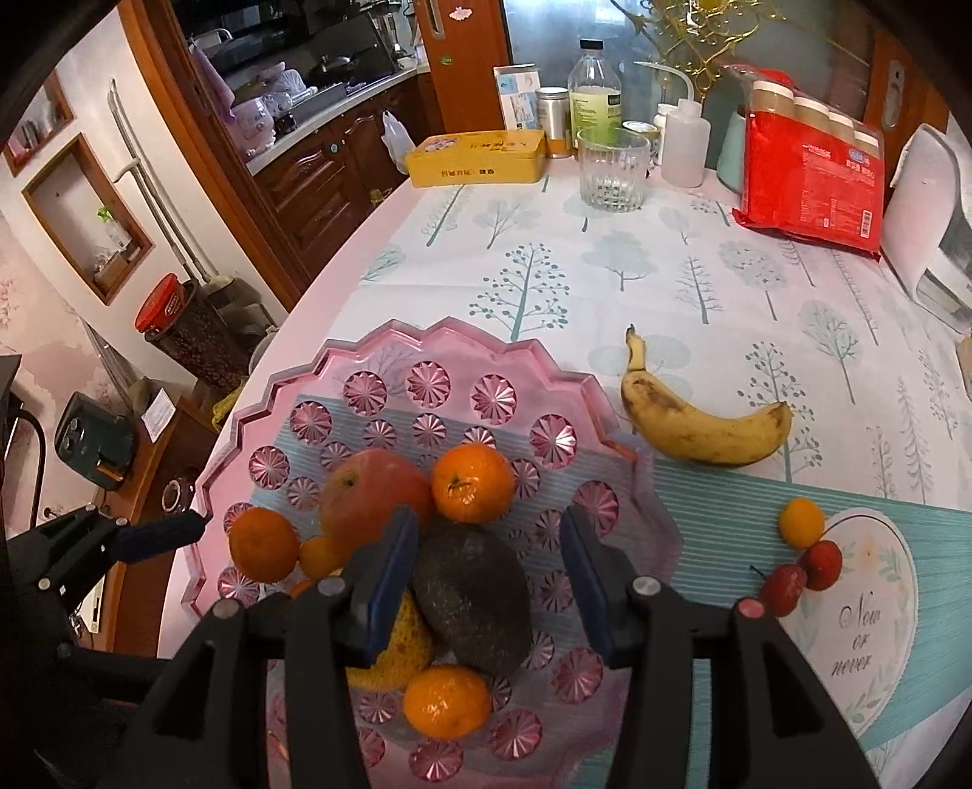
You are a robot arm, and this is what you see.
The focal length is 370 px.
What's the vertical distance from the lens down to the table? 0.228 m
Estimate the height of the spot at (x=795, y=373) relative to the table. 0.000 m
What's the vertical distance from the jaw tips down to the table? 0.098 m
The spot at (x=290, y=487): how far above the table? 0.031 m
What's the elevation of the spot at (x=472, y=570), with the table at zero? 0.054 m
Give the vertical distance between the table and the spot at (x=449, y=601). 0.057 m
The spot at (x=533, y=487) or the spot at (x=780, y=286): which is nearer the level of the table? The spot at (x=780, y=286)
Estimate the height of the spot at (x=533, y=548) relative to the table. 0.019 m
